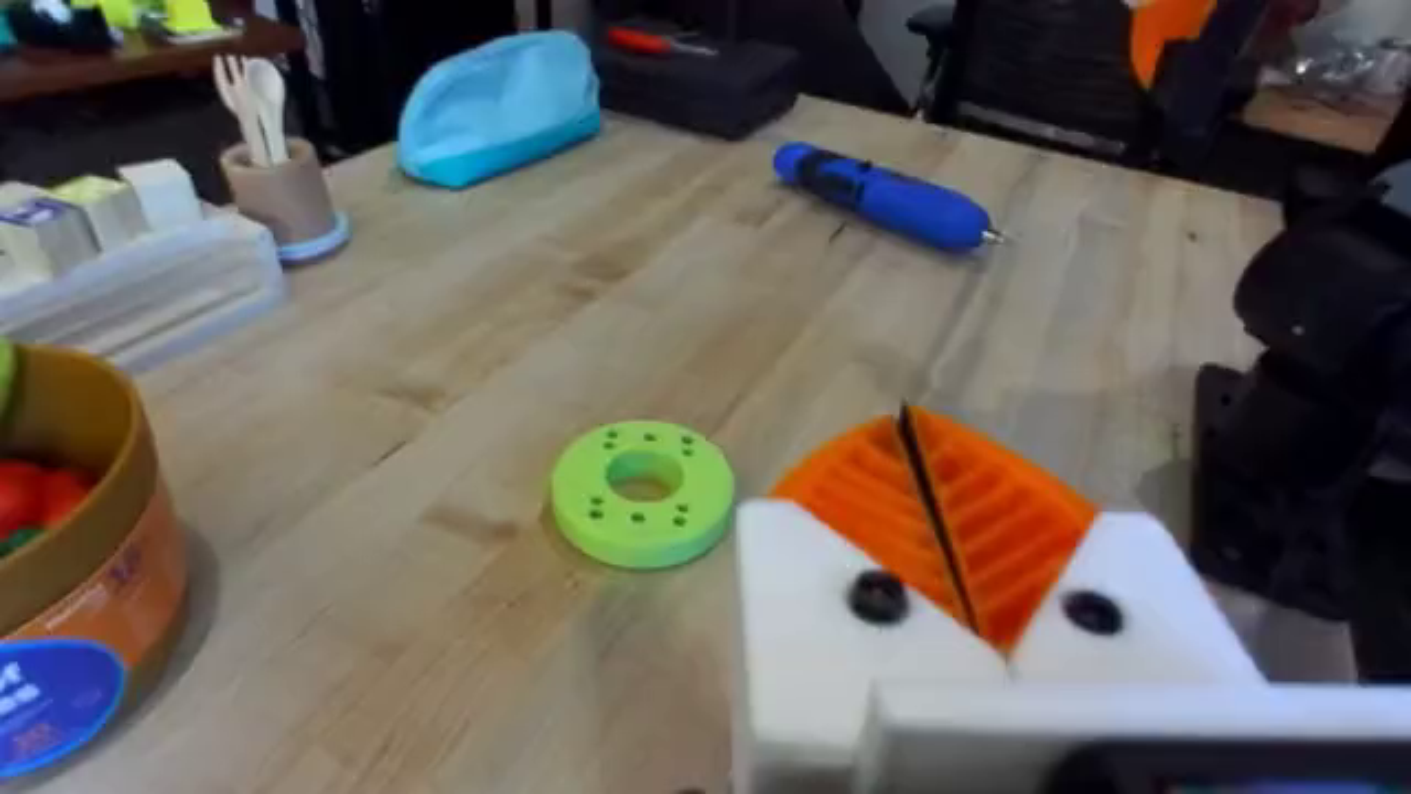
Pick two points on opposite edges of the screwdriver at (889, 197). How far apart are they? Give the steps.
Actual size ≈ 21.0 cm
Edges: (777, 153), (1001, 241)
Apparent size = √((1001 - 777)² + (241 - 153)²) = 241 px
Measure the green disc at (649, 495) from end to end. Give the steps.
Actual size ≈ 8.5 cm
Edges: (552, 495), (733, 495)
Apparent size = 733 - 552 = 181 px
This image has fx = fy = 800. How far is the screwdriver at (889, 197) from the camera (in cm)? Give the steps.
Depth = focal length · actual size / apparent size = 800 · 21.0 / 241 = 69.7 cm
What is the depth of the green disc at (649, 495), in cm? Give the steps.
Depth = focal length · actual size / apparent size = 800 · 8.5 / 181 = 37.6 cm
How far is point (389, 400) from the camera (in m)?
0.45
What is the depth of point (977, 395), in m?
0.49
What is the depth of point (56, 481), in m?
0.31
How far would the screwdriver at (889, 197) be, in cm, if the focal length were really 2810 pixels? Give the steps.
Depth = focal length · actual size / apparent size = 2810 · 21.0 / 241 = 244.9 cm
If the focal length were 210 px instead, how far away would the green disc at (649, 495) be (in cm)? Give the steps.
Depth = focal length · actual size / apparent size = 210 · 8.5 / 181 = 9.9 cm
